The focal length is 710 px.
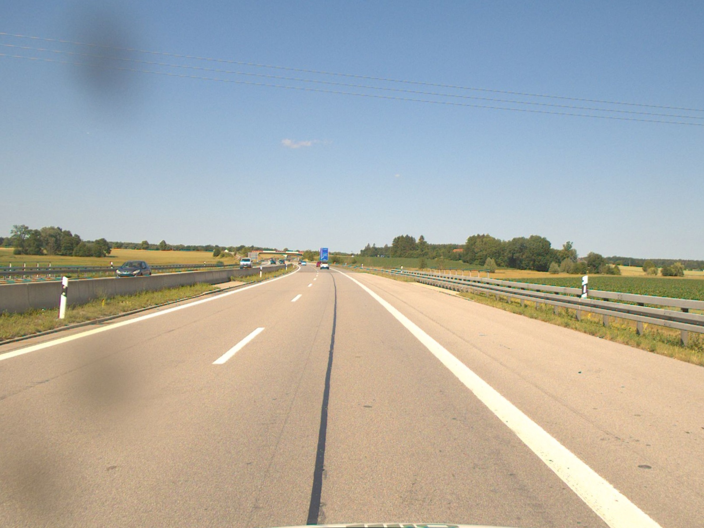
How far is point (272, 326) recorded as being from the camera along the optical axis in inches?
679

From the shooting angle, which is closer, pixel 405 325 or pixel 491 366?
pixel 491 366

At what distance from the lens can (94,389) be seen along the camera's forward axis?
867 cm

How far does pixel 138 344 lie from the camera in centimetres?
1360

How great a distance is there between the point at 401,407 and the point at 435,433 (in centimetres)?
118

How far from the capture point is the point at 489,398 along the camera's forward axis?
328 inches

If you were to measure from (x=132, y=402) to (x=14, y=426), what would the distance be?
4.32ft

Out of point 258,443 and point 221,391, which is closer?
point 258,443

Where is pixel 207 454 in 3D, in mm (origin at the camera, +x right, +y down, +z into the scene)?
(-1183, 1479, 5827)

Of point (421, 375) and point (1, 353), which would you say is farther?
point (1, 353)

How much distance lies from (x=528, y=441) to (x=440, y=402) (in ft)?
5.45

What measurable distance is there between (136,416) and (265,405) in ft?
4.48

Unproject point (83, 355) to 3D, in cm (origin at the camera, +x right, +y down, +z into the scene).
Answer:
(-446, 145, 1191)

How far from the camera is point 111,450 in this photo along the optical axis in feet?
19.2

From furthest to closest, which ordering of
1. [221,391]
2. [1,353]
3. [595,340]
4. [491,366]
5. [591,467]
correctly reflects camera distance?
1. [595,340]
2. [1,353]
3. [491,366]
4. [221,391]
5. [591,467]

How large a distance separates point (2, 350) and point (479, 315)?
42.2 ft

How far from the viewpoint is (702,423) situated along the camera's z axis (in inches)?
271

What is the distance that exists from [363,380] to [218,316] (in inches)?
476

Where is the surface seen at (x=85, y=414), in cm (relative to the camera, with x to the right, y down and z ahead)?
(-274, 147, 734)

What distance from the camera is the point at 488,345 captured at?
526 inches

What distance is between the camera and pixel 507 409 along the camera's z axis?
7.70 meters

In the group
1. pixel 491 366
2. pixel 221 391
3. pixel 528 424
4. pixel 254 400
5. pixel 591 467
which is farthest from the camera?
pixel 491 366

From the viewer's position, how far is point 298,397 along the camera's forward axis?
8.14m
